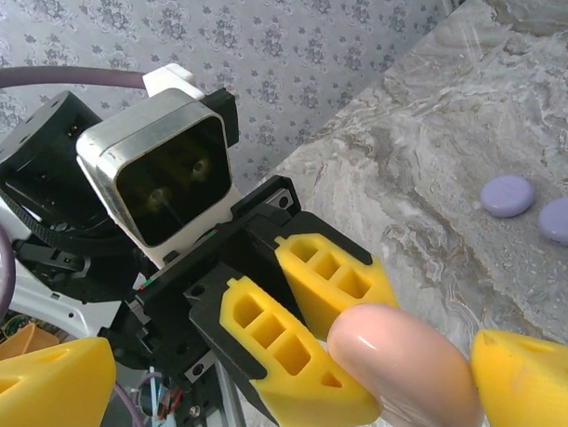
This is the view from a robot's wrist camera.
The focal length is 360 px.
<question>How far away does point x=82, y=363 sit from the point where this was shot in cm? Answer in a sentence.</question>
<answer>The depth of point x=82, y=363 is 8.2 cm.</answer>
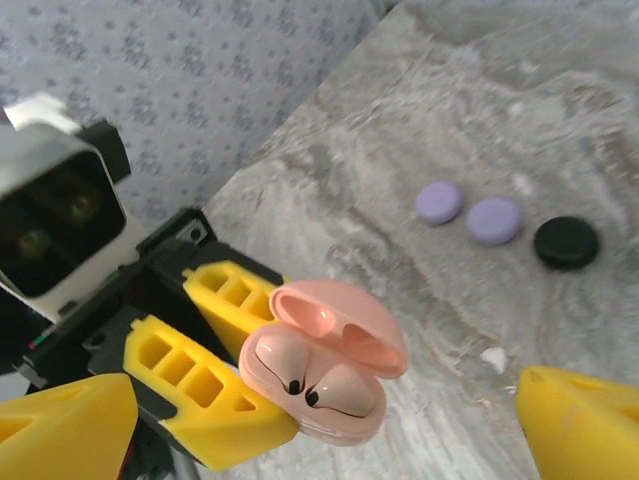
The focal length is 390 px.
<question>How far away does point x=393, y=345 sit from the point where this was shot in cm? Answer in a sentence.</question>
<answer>The depth of point x=393, y=345 is 11.6 cm.</answer>
